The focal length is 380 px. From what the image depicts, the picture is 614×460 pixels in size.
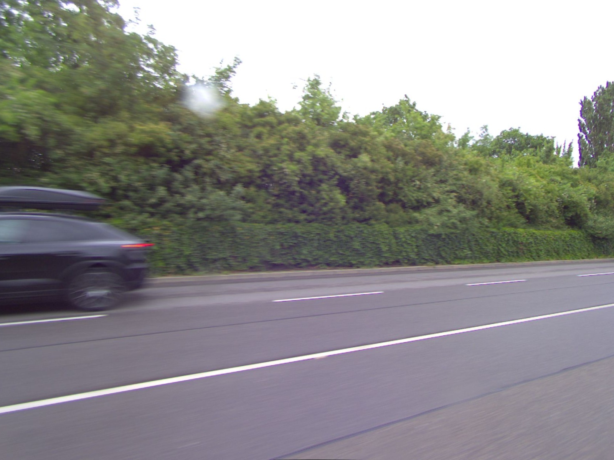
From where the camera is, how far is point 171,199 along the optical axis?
11180 millimetres

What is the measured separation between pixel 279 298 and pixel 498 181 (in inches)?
635

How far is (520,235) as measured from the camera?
1833cm

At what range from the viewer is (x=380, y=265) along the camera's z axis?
1342cm

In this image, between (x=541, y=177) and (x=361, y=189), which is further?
(x=541, y=177)

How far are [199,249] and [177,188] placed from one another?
184cm

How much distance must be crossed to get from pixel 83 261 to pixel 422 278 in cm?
843

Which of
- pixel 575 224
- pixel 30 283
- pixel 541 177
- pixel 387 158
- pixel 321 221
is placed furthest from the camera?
pixel 541 177

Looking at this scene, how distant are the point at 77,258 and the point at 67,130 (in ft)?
19.0

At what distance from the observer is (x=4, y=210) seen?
928 cm

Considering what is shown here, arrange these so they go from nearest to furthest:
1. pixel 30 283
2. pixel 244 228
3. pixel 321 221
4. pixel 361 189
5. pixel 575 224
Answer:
1. pixel 30 283
2. pixel 244 228
3. pixel 321 221
4. pixel 361 189
5. pixel 575 224

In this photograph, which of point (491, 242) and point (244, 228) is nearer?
point (244, 228)

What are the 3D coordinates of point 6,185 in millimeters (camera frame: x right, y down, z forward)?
(-7429, -1055, 9546)

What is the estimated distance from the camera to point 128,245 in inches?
271

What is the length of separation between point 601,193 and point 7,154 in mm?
28411

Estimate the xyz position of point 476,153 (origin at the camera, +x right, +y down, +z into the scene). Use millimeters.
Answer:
(10170, -4381, 22364)

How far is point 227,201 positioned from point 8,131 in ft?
18.0

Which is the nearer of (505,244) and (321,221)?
(321,221)

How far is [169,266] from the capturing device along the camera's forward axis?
7236 millimetres

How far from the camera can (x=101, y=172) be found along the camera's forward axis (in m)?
10.5

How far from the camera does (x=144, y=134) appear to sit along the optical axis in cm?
1044

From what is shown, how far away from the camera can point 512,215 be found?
1909 centimetres

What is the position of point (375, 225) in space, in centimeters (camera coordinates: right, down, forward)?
(256, -16, 1414)
